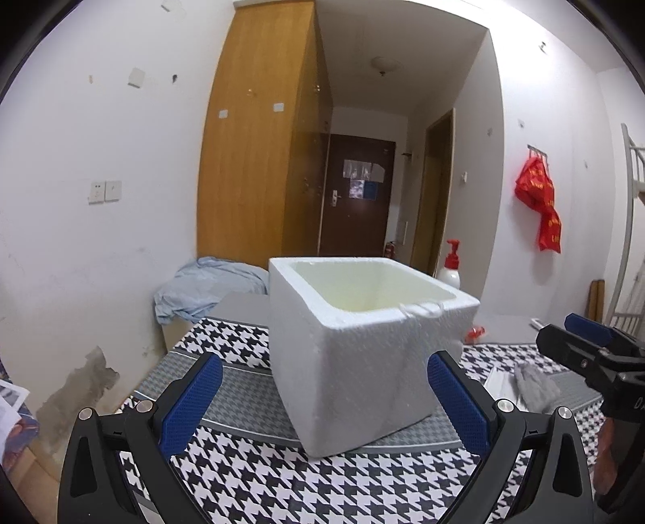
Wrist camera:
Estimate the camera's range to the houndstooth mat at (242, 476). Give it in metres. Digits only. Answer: 0.173
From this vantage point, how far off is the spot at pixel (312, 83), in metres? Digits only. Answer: 1.491
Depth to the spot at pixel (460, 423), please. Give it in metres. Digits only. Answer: 0.072
